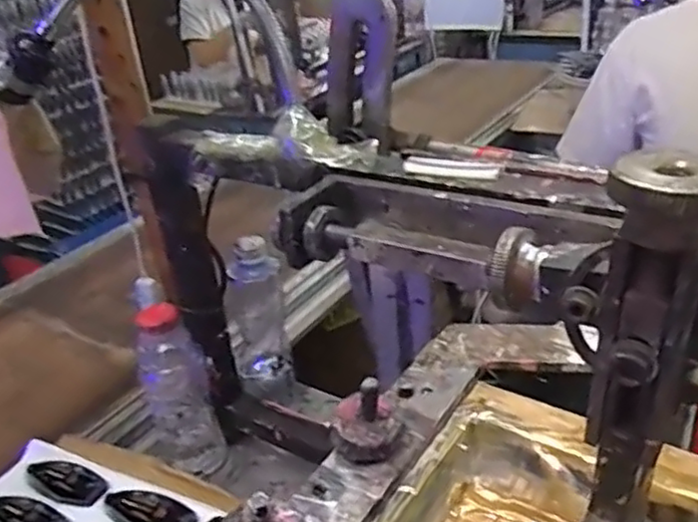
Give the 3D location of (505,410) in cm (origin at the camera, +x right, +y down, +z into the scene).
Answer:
(7.3, 7.0, 31.2)

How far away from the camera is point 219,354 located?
2.394ft

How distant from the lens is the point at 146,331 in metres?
0.661

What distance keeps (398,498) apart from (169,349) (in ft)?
1.478

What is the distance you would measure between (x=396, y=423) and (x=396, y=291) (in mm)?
213

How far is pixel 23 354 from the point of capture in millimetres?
1072

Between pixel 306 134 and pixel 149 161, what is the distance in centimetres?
18.8

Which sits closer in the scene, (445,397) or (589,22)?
(445,397)

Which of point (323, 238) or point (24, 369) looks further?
point (24, 369)

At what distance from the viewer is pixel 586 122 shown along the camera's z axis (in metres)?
1.120

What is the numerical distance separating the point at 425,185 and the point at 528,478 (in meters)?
0.211

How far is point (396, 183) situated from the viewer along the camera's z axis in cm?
45.8

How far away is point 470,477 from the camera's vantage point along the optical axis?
301 mm

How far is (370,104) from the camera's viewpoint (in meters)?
0.534

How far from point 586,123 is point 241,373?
0.728 metres

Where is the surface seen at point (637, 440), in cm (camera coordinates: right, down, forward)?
(8.1, 5.1, 18.8)

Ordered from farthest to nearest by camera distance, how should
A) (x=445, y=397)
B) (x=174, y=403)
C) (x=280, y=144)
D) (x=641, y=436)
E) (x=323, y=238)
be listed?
(x=174, y=403)
(x=280, y=144)
(x=323, y=238)
(x=445, y=397)
(x=641, y=436)

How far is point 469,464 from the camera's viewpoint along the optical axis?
30.5 cm

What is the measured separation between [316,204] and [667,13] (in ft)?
2.765

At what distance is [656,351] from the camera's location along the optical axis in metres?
0.173

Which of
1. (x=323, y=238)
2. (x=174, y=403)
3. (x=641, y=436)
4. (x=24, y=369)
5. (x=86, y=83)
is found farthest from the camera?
(x=24, y=369)

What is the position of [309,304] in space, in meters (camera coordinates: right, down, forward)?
(-0.068, 0.074, 1.150)
